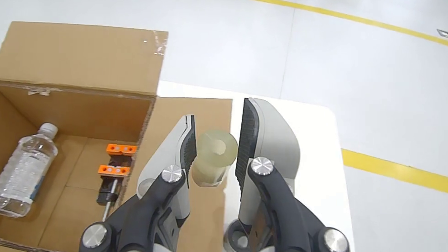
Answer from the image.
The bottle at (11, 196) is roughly 0.067 m across.
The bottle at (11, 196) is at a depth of 0.364 m.
